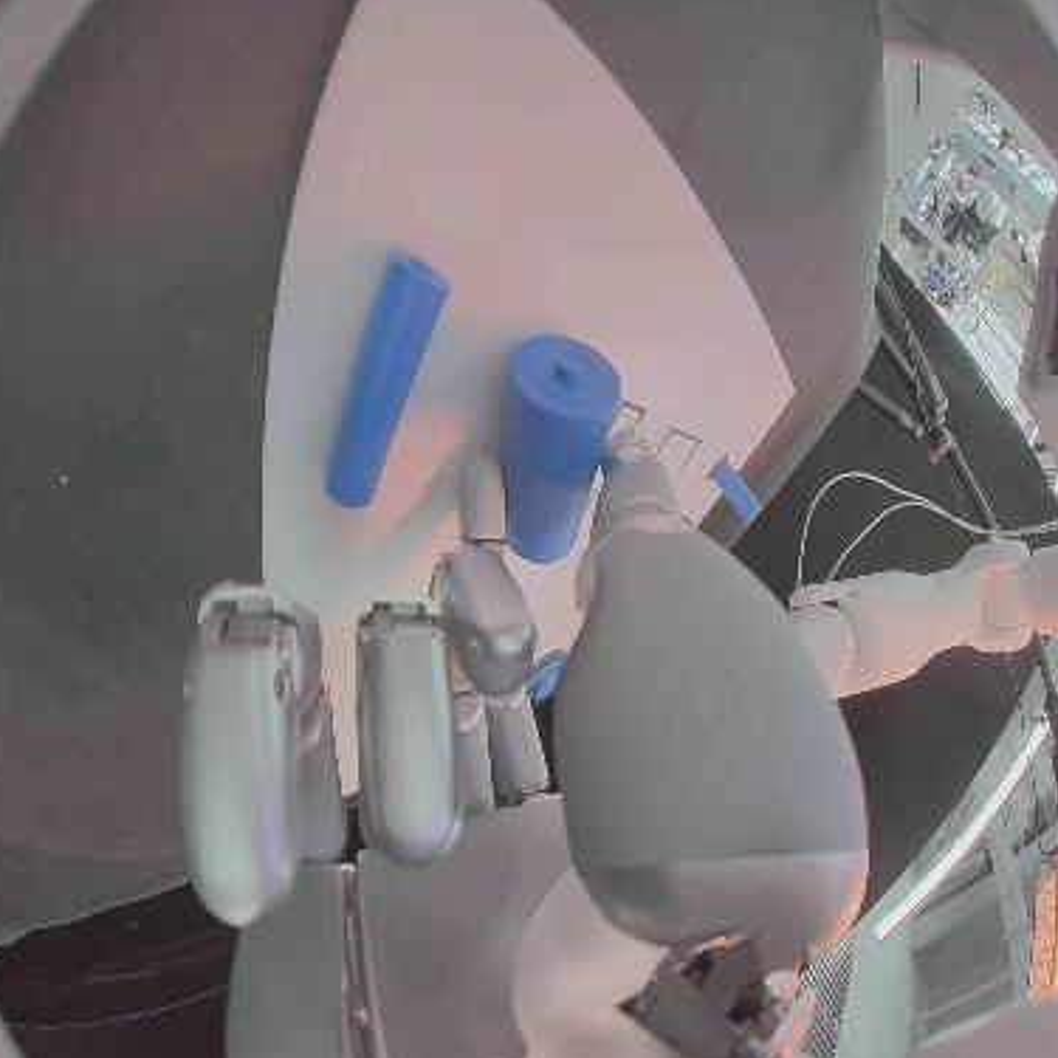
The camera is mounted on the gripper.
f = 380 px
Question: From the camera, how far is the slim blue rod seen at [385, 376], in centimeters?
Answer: 8.1

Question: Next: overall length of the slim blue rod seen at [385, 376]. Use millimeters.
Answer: 56

